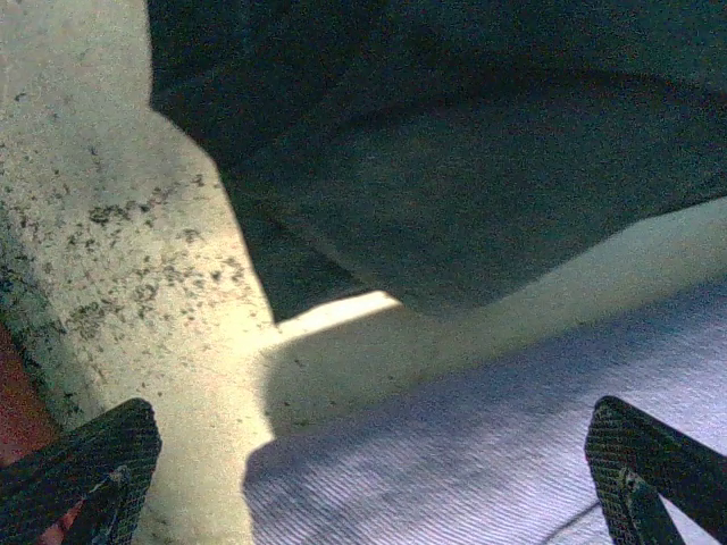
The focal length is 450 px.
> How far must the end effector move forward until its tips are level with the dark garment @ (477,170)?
43 millimetres
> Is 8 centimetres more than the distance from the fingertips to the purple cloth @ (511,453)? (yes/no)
yes
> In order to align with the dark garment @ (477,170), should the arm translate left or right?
right
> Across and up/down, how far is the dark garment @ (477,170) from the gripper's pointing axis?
27 millimetres to the right and 43 millimetres up
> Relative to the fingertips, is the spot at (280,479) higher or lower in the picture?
lower
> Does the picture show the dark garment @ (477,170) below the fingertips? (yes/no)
no
